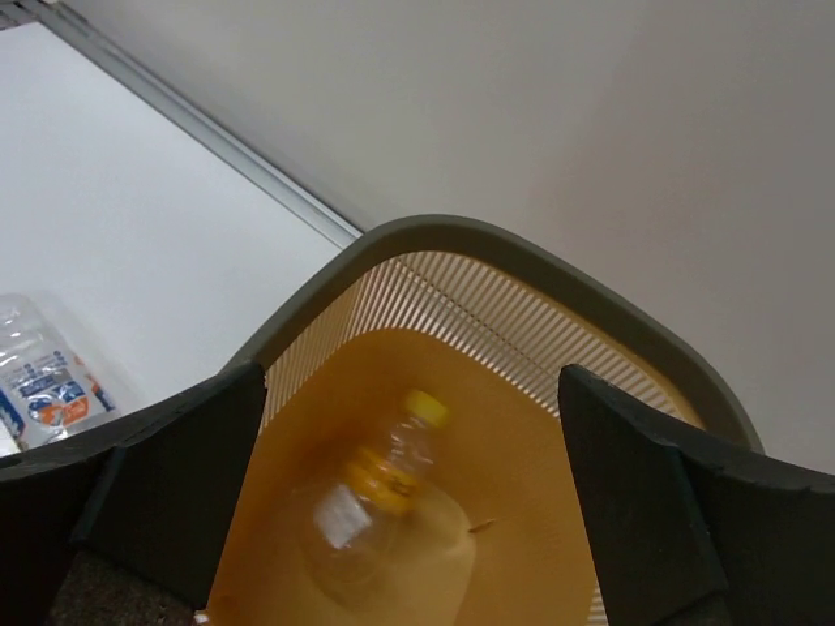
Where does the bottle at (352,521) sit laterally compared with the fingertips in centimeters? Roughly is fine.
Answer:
left 6 cm
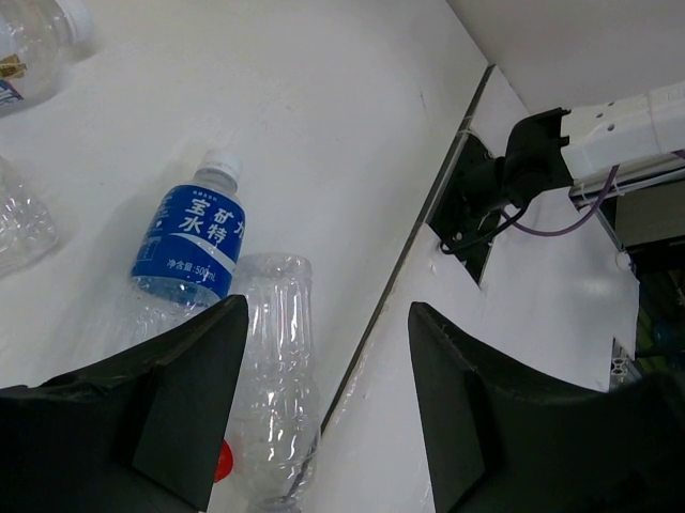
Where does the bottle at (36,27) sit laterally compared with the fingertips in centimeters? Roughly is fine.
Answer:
left 18 cm
